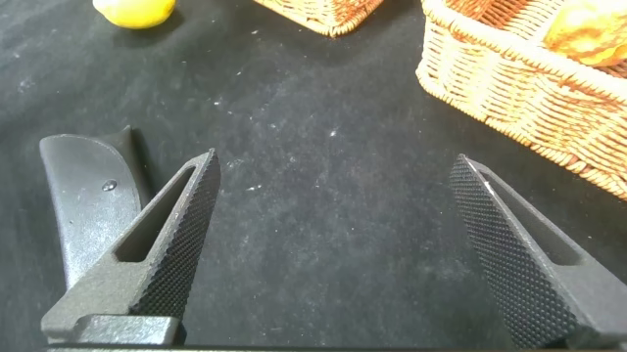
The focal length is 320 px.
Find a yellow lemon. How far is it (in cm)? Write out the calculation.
Position in the image: (131, 14)
Endpoints: (102, 14), (169, 14)
Size in pixels = 169 − 102 = 67 px
True size ≈ 7.2 cm
Depth = focal length × true size / size in pixels = 320 × 7.2 / 67 = 34.4 cm
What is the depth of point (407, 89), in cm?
25.0
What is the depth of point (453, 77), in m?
0.216
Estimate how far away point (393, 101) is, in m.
0.248
